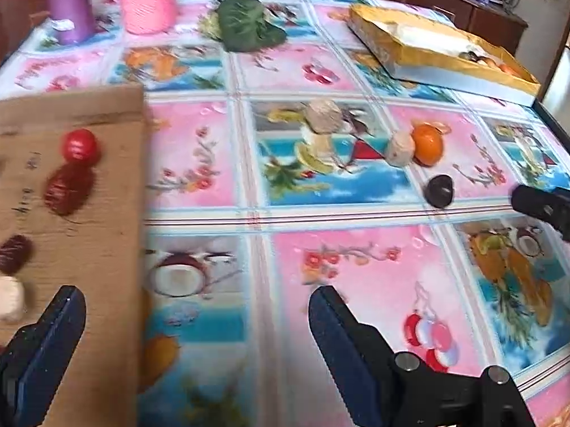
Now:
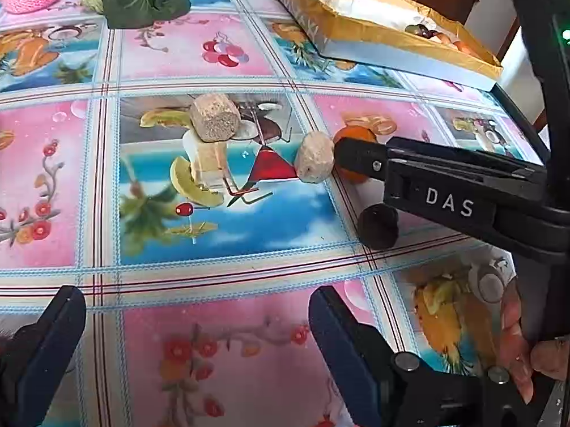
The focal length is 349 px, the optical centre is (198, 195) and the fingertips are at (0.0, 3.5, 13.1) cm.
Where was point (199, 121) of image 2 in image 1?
[313, 116]
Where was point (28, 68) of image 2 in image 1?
[166, 76]
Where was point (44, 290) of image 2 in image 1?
[213, 220]
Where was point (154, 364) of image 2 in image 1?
[297, 267]
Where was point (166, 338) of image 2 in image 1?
[305, 251]
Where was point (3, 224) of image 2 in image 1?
[173, 179]
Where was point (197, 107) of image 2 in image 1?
[312, 107]
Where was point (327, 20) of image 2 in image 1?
[395, 49]
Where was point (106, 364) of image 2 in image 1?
[263, 267]
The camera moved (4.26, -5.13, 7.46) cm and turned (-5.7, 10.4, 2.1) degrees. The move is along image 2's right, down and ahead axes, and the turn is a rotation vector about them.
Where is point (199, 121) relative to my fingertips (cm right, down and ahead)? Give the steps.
Match in image 1: (313, 116)
Lens distortion: too large to triangulate
Depth by eye ≈ 20.6 cm
Right of the camera = (x − centre x) × depth ÷ focal length = (199 − 198) × 20.6 ÷ 349 = 0.1 cm
Down from the camera = (y − centre y) × depth ÷ focal length = (121 − 195) × 20.6 ÷ 349 = -4.4 cm
From the fingertips = (right, down, depth) − fingertips = (0.1, -4.4, 20.6) − (0.0, 3.5, 13.1) = (0.1, -7.9, 7.5) cm
Would closing now pinch that exact spot? no
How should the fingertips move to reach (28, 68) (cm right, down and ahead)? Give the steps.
Match in image 1: (166, 76)
Lens distortion: too large to triangulate
Depth by eye ≈ 25.7 cm
Right of the camera ≈ -14.5 cm
Down from the camera ≈ -10.8 cm
From the fingertips = (right, down, depth) − fingertips = (-14.5, -10.8, 25.7) − (0.0, 3.5, 13.1) = (-14.5, -14.3, 12.6) cm
Would closing now pinch that exact spot? no
